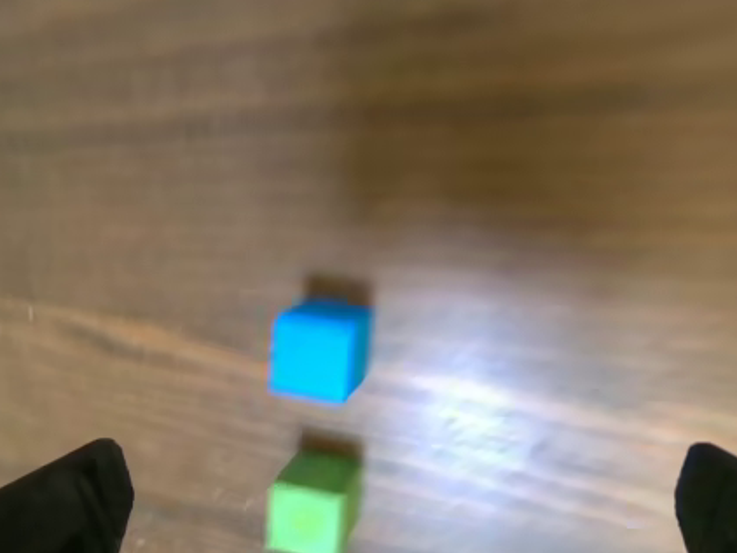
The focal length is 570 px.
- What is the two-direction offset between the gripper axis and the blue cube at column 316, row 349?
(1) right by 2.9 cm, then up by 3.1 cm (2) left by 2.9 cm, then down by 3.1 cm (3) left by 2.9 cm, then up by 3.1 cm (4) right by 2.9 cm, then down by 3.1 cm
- (2)
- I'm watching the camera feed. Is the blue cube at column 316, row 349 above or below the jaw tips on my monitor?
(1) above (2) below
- (1)
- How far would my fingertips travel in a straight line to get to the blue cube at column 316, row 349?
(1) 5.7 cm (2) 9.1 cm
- (2)
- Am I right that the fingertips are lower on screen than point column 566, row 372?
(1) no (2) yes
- (2)
